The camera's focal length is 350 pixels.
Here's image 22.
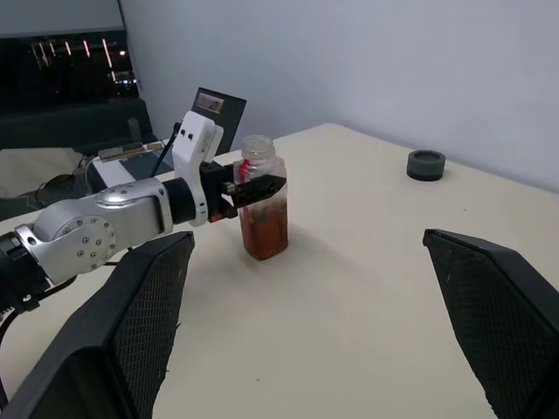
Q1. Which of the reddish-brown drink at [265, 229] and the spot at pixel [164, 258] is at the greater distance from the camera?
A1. The reddish-brown drink at [265, 229]

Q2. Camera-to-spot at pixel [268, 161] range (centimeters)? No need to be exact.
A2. 38 cm

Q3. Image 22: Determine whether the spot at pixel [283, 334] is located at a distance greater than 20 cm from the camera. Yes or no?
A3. Yes

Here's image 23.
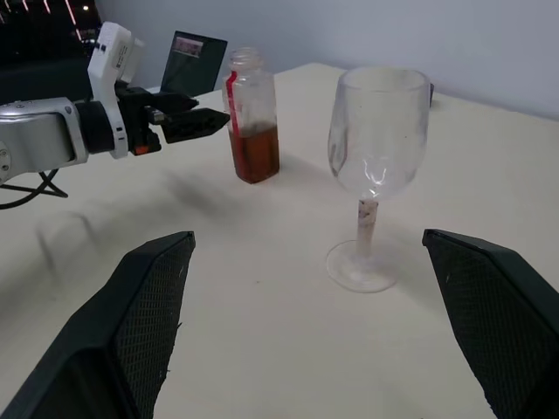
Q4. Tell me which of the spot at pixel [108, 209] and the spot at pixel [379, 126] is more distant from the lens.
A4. The spot at pixel [108, 209]

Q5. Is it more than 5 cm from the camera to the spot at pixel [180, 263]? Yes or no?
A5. Yes

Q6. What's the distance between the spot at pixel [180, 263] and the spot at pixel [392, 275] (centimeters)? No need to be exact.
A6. 25 cm

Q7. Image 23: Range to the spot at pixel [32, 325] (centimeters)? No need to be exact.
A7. 29 cm

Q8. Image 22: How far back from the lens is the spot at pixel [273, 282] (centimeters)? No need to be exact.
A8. 41 cm

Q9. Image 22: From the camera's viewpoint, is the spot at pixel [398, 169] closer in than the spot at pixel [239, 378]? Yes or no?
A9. No

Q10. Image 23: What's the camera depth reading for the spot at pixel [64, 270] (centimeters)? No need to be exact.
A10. 34 cm

